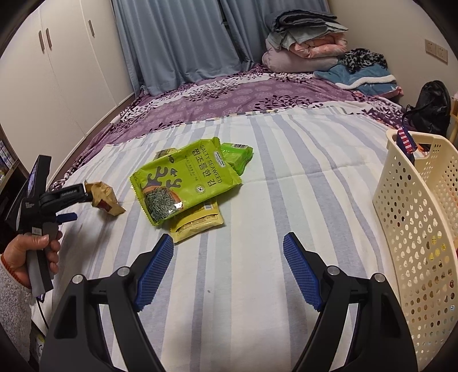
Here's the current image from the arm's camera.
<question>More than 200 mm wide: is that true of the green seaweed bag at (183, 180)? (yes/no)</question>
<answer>No</answer>
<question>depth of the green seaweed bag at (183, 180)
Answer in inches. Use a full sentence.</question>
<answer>The green seaweed bag at (183, 180) lies at roughly 9.4 in from the camera.</answer>
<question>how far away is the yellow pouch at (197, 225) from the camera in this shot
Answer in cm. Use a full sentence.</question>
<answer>Relative to the camera, the yellow pouch at (197, 225) sits at a depth of 22.3 cm.</answer>
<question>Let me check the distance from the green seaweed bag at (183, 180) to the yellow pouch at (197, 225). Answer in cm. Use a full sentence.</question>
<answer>distance from the green seaweed bag at (183, 180) to the yellow pouch at (197, 225) is roughly 6.4 cm</answer>
